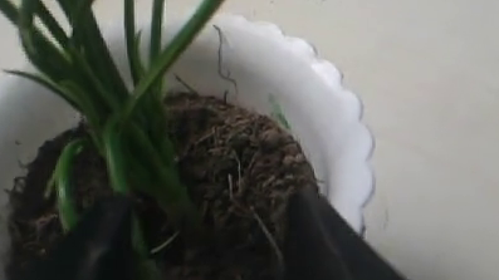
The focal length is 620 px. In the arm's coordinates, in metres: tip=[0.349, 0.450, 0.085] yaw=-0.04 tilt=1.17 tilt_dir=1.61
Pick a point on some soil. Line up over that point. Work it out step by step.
Soil: pixel (229, 173)
Going straight down, the gripper lands: below the image
Gap right in the image ≈ -0.003 m
Gap up in the image ≈ 0.055 m
Image right, in the arm's axes = (cos(yaw), sin(yaw)) = (cos(-0.04), sin(-0.04)) = (0.999, -0.040)
Image up, in the arm's axes = (-sin(yaw), cos(yaw)) = (0.040, 0.999)
Move = gap right × image right + gap up × image up = -0.003 × (0.999, -0.040) + 0.055 × (0.040, 0.999) = (-0.001, 0.055) m
Goal = tip + move = (0.349, 0.450) + (-0.001, 0.055) = (0.348, 0.505) m
Length of the move = √((-0.001)² + 0.055²) = 0.055 m
Already lined up (within 0.02 m)? 0.055 ≥ 0.02, so no
